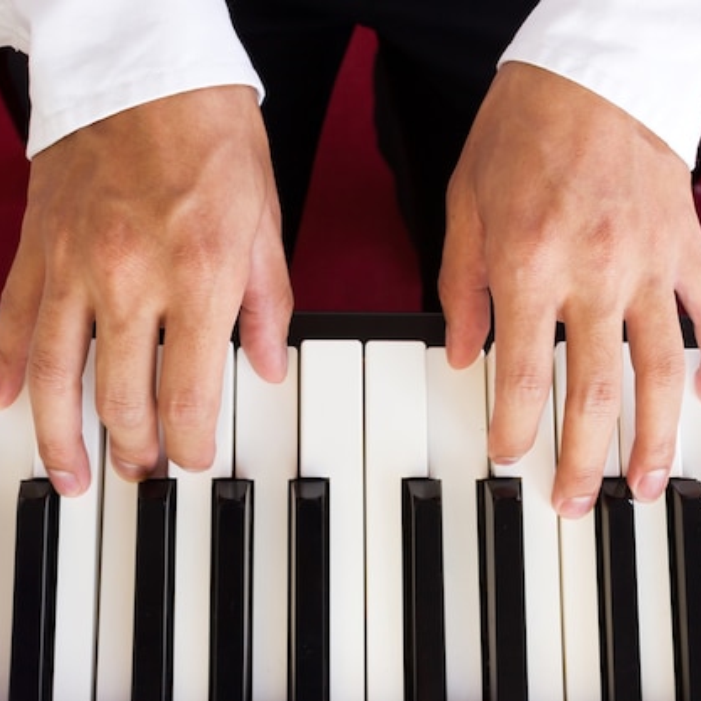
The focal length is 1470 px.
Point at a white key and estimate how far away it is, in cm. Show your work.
Location: (347, 496)
Endpoints: (326, 342), (350, 698)
Apparent size = √((350 - 326)² + (698 - 342)²) = 357 px
Physical size ≈ 12.8 cm
Distance from the camera = focal length · physical size / apparent size = 1470 · 12.8 / 357 = 52.7 cm
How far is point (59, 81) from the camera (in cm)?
52.6
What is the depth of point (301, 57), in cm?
70.9
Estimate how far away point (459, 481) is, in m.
0.531
